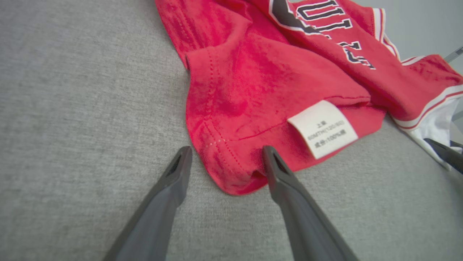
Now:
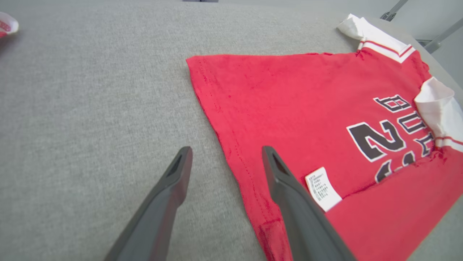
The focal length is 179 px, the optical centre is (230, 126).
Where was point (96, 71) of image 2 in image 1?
out of view
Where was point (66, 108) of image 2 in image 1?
out of view
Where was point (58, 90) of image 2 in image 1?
out of view
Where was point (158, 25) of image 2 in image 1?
out of view
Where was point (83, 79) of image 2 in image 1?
out of view
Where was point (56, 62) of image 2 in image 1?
out of view
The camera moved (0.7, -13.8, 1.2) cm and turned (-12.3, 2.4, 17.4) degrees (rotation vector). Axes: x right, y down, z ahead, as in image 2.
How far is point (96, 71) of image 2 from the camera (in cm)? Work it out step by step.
Same point in image 1: out of view, so can't triangulate
Depth ≈ 15.7 cm
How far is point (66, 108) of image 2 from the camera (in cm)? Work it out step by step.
Same point in image 1: out of view, so can't triangulate
Depth ≈ 13.6 cm
